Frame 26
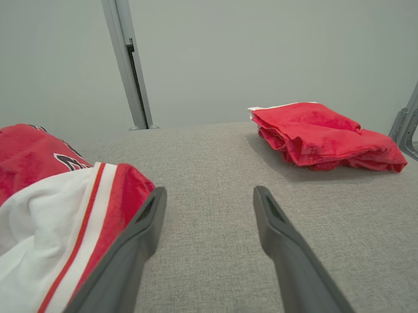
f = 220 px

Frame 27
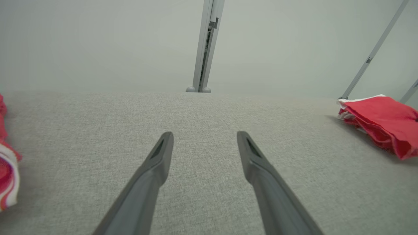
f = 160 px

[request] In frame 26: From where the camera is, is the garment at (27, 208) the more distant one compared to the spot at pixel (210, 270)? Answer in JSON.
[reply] {"result": false}
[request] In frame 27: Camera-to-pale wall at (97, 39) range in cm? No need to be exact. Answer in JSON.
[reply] {"result_cm": 49}
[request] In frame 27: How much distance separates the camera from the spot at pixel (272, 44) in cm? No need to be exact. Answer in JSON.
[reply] {"result_cm": 67}
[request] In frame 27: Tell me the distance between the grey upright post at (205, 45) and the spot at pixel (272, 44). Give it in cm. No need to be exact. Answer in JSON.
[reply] {"result_cm": 29}
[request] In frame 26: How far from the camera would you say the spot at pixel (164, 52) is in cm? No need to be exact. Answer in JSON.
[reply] {"result_cm": 65}
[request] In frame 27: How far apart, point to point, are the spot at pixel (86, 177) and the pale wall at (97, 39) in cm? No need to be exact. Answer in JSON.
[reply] {"result_cm": 53}
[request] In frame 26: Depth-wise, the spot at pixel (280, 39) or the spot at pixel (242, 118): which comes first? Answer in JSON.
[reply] {"result": "spot at pixel (280, 39)"}
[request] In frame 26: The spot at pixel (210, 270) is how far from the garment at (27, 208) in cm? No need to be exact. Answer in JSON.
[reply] {"result_cm": 14}
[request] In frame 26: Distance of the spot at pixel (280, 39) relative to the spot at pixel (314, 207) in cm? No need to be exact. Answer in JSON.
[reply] {"result_cm": 60}
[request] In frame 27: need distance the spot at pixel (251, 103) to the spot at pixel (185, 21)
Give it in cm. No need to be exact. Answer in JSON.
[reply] {"result_cm": 40}
